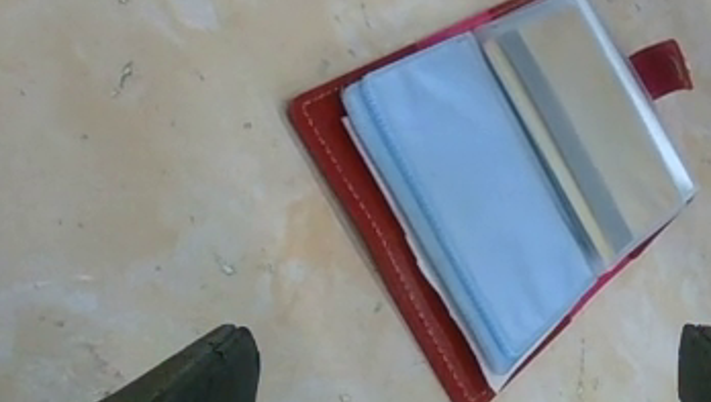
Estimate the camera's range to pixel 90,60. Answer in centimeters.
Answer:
22.1 cm
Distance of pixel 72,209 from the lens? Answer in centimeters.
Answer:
20.6 cm
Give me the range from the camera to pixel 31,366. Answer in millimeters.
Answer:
190 mm
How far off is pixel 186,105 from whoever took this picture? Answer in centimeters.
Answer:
23.2 cm
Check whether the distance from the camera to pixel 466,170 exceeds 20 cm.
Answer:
Yes
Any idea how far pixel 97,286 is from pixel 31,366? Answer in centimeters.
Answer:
2.2 cm
